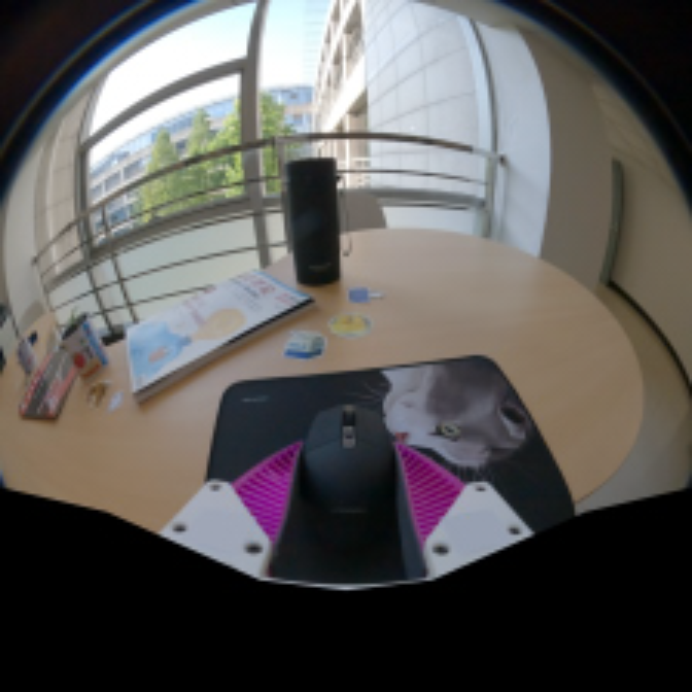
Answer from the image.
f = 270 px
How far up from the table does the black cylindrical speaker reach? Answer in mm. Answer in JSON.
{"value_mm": 200}
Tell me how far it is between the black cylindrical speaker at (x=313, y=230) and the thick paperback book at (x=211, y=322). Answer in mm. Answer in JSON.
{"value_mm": 206}
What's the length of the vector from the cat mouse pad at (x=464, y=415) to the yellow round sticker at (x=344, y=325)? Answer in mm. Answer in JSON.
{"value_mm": 188}
